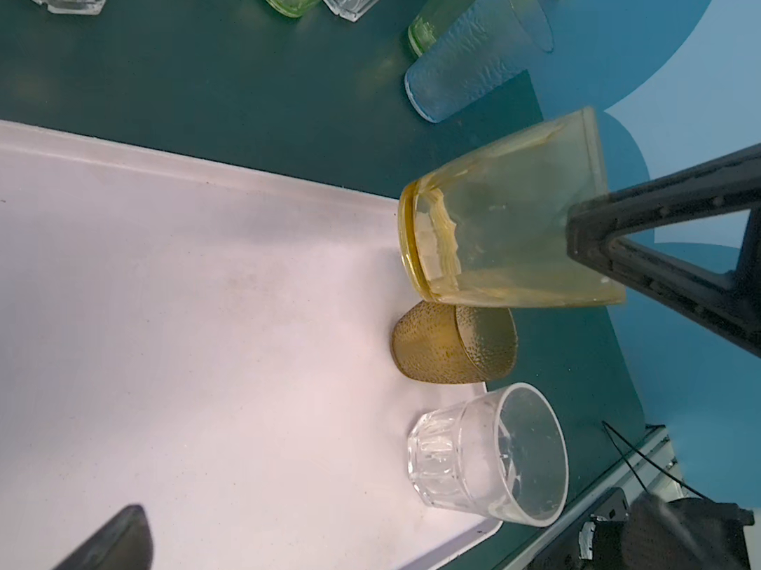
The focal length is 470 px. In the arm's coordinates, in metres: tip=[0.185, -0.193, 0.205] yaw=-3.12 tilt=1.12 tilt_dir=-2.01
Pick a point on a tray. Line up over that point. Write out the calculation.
Tray: pixel (141, 314)
Where the gripper would land: (105, 518)
Gap right in the image ≈ -0.005 m, after correcting for the viewing angle (in raw pixels, the point is right of the landing spot)
Gap up in the image ≈ 0.091 m
Image right, in the arm's axes = (cos(yaw), sin(yaw)) = (cos(-3.12), sin(-3.12)) = (-1.000, -0.022)
Image up, in the arm's axes = (-sin(yaw), cos(yaw)) = (0.022, -1.000)
Move = gap right × image right + gap up × image up = -0.005 × (-1.000, -0.022) + 0.091 × (0.022, -1.000) = (0.007, -0.091) m
New position = tip + move = (0.185, -0.193) + (0.007, -0.091) = (0.192, -0.284) m
Distance to move = √(0.007² + (-0.091)²) = 0.091 m
Lined up before the move (within 0.02 m)? 0.091 ≥ 0.02, so no
